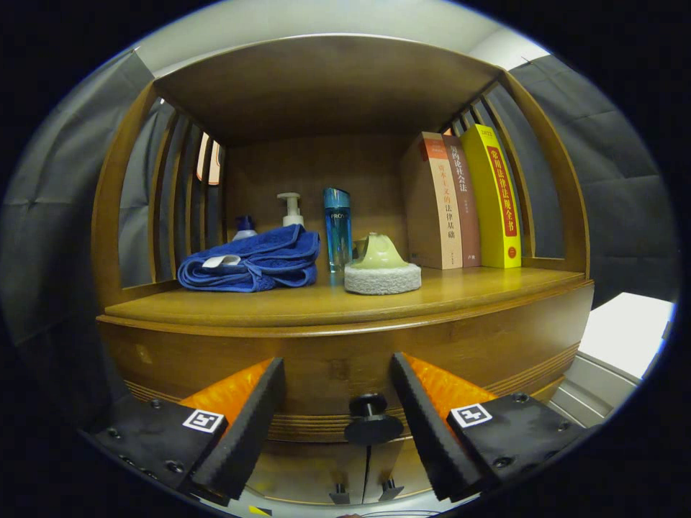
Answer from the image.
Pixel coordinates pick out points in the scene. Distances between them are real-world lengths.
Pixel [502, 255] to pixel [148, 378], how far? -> Close to 50.4 cm.
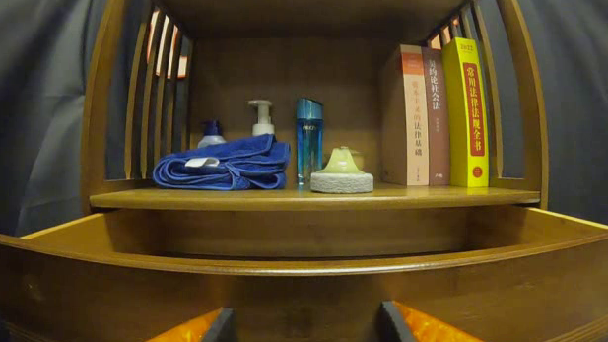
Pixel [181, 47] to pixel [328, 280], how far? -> Close to 71.8 cm.
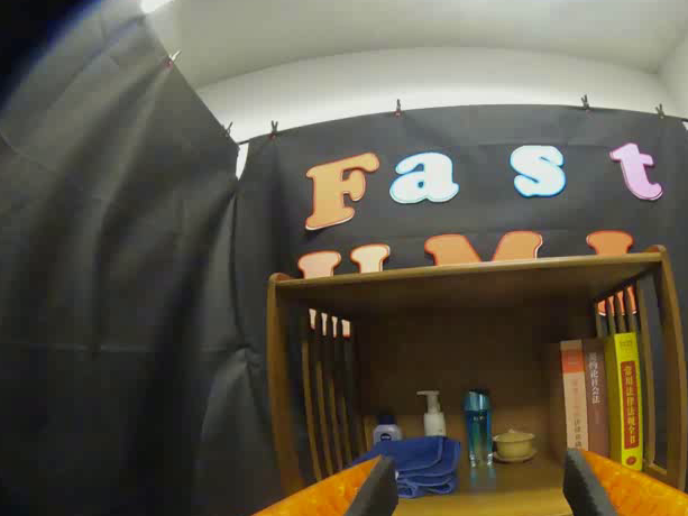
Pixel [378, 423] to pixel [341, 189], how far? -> Close to 101.6 cm.
